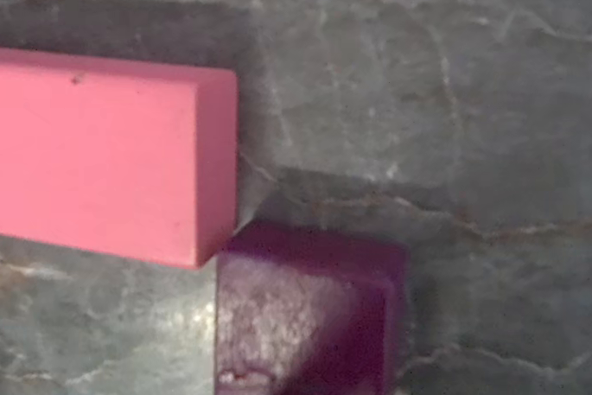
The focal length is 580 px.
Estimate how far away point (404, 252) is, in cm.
9.7
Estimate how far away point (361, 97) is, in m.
0.095
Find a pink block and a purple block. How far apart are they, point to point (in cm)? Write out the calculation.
Pink block: at (71, 150), depth ≈ 9.4 cm
Purple block: at (307, 288), depth ≈ 8.7 cm
Difference across the image ≈ 4.3 cm
Depth difference = 9.4 − 8.7 = 0.7 cm
Total distance = √(difference across the image² + depth difference²) = √(4.3² + 0.7²) = 4.4 cm
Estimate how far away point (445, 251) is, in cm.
9.7
